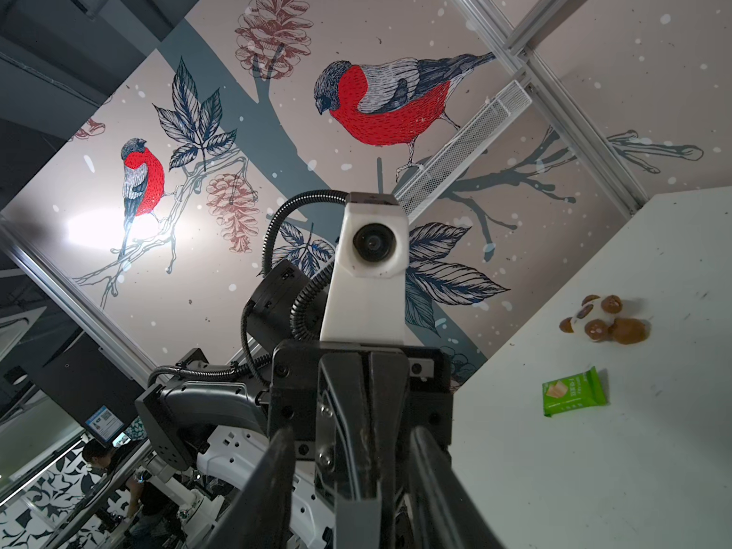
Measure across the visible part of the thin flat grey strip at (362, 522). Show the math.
Real size ≈ 1.2 cm
Opposite edges: (335, 522), (380, 522)
Size in pixels = 380 - 335 = 45 px
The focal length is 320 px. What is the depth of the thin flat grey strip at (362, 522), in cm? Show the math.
Distance from the camera = focal length · real size / size in pixels = 320 · 1.2 / 45 = 8.5 cm
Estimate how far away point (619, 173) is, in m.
0.686
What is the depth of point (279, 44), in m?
0.675
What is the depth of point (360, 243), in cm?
16.0
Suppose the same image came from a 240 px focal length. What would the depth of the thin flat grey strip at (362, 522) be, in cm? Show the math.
Distance from the camera = focal length · real size / size in pixels = 240 · 1.2 / 45 = 6.4 cm
